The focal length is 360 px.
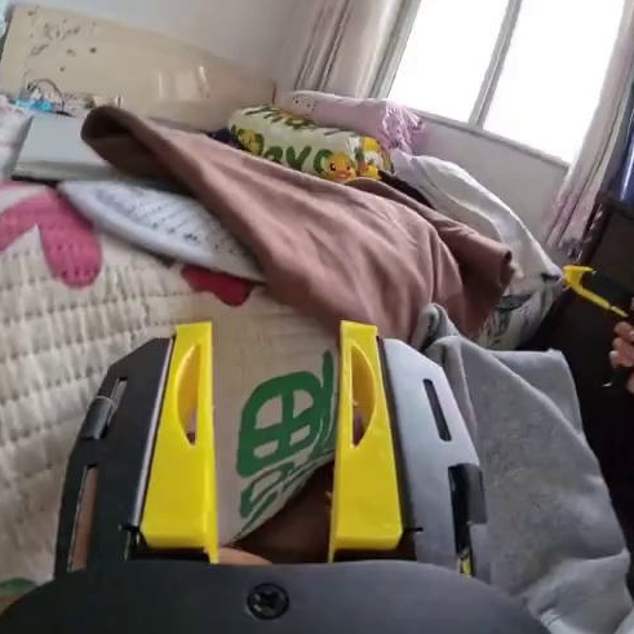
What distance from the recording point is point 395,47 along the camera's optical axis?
2.400m

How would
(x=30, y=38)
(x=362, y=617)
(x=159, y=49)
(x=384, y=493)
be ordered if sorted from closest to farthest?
(x=362, y=617) < (x=384, y=493) < (x=30, y=38) < (x=159, y=49)

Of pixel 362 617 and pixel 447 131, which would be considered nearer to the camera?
pixel 362 617

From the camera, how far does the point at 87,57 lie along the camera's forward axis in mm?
1708

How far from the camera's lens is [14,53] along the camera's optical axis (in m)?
1.351

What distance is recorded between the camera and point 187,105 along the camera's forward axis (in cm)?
237.2

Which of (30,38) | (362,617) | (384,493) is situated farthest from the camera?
(30,38)

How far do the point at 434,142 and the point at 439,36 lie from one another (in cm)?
99.9

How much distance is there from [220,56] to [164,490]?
3.183 metres

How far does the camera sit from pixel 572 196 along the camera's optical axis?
1563 millimetres

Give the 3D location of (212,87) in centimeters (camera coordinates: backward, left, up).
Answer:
(-244.3, 77.9, 181.5)

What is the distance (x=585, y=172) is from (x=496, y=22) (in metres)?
1.432

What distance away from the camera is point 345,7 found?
227.4 centimetres

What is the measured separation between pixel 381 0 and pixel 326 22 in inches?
19.07

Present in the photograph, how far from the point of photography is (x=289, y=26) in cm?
260.0

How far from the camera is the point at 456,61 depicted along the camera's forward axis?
218.3 centimetres

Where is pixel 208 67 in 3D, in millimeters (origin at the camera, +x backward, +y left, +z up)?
(-2348, 793, 1944)

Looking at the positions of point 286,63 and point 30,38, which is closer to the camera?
point 30,38

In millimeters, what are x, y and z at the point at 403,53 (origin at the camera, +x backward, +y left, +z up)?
(-2400, -735, 2056)

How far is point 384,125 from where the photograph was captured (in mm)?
1846

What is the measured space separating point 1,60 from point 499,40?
10.674 ft

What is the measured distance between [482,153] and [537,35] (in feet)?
3.381

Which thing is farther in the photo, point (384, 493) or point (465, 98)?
point (465, 98)
